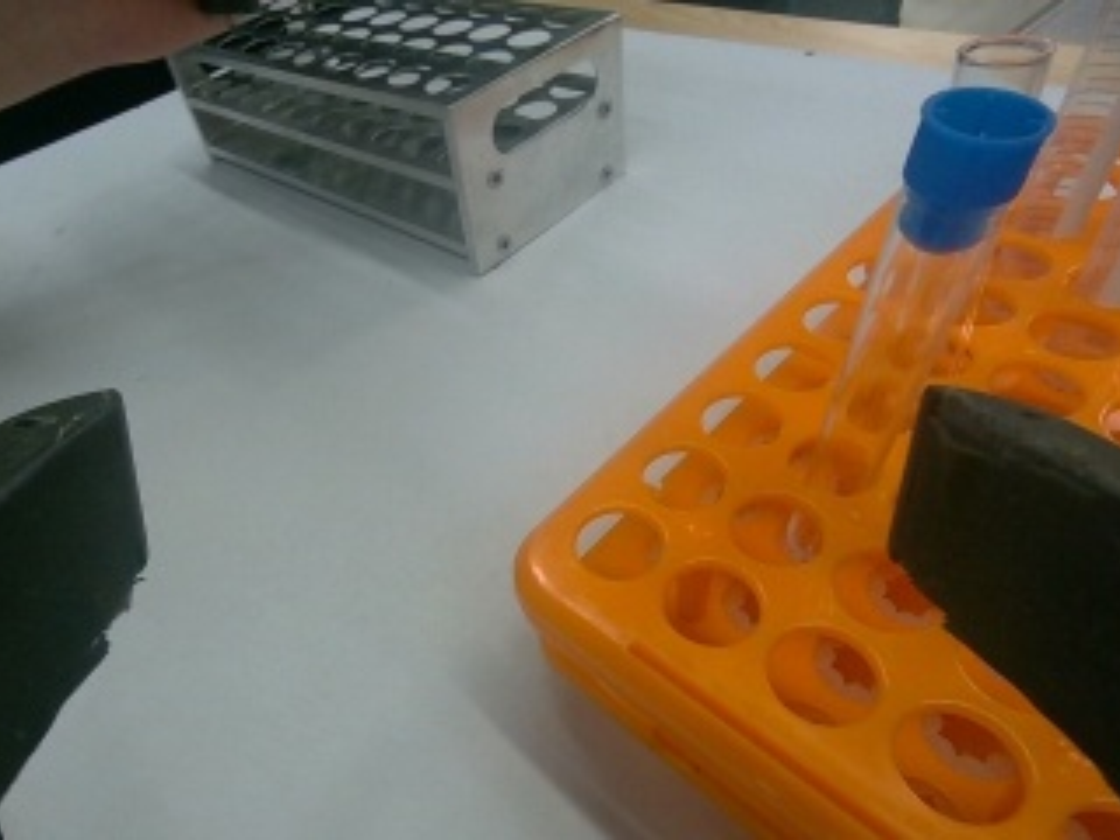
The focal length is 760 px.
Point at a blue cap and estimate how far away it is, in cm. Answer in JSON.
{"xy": [985, 131], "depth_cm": 10.8}
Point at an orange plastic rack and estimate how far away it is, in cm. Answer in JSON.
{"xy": [775, 659], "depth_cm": 13.7}
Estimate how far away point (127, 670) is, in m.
0.217
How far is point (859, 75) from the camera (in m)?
0.397
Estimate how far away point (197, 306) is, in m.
0.352
